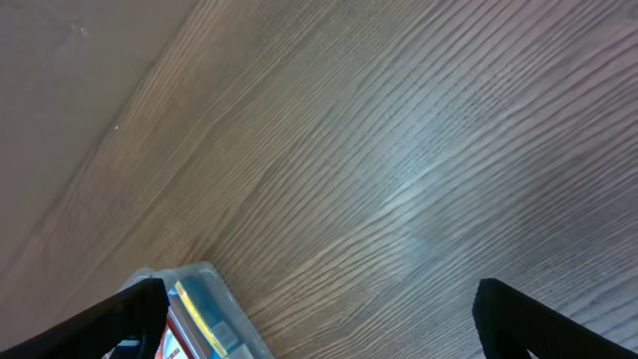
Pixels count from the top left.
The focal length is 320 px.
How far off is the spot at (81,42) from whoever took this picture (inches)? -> 16.2 in
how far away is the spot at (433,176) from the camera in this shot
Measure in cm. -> 32.1 cm
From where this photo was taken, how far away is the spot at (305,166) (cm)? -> 38.0 cm
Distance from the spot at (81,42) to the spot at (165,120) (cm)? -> 13.6 cm
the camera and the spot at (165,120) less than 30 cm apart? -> no
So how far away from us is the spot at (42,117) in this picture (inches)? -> 18.2 in
